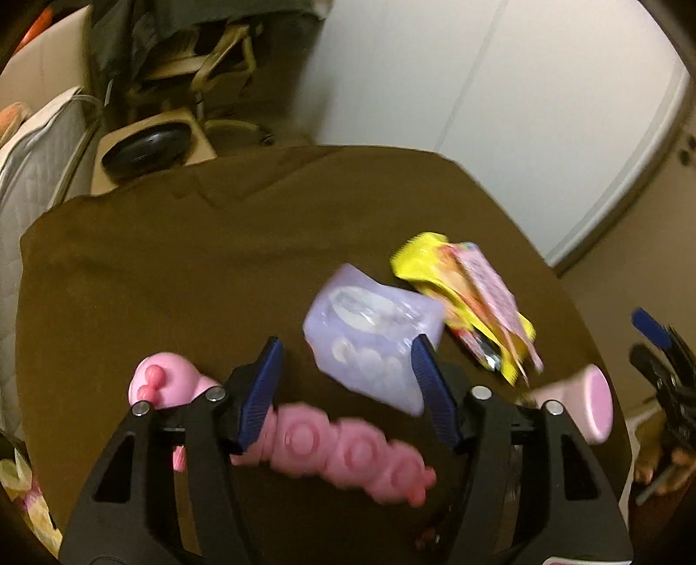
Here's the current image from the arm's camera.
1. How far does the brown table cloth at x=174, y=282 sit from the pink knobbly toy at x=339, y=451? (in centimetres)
~12.5 cm
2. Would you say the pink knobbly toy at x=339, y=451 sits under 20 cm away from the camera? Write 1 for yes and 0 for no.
1
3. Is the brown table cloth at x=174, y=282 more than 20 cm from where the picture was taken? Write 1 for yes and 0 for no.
0
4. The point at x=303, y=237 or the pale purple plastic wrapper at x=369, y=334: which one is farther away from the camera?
The point at x=303, y=237
